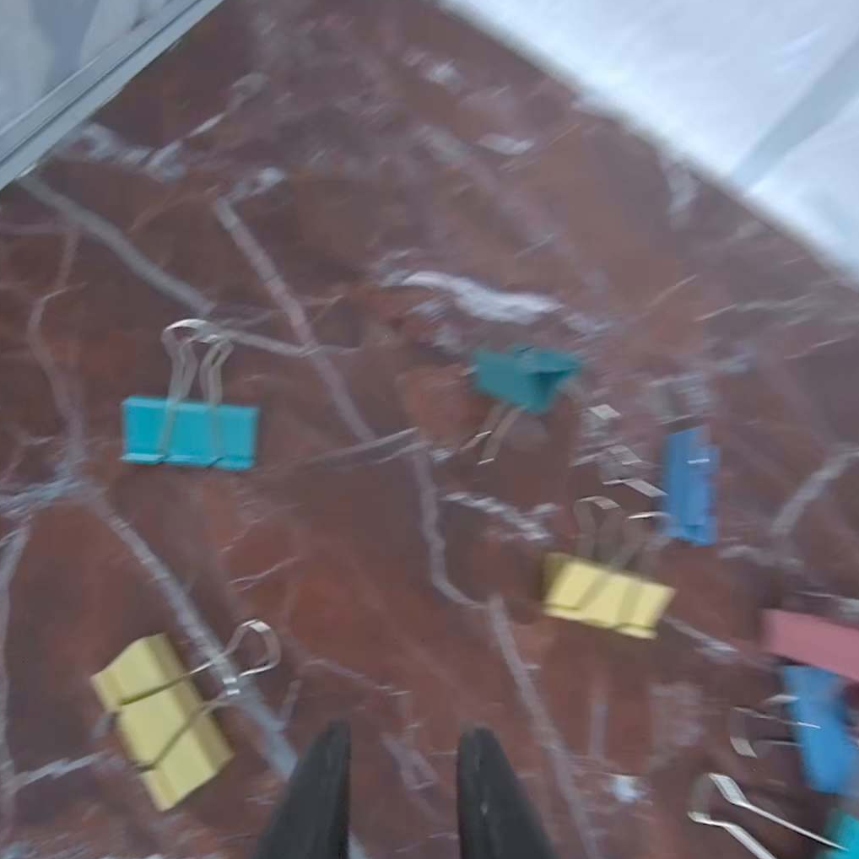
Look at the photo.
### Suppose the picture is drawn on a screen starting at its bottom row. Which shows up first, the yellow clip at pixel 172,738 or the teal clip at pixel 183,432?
the yellow clip

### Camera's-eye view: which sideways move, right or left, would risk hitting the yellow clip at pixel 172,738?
left

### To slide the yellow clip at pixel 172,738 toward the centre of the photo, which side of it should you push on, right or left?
left

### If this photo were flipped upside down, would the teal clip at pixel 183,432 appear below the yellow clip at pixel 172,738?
yes

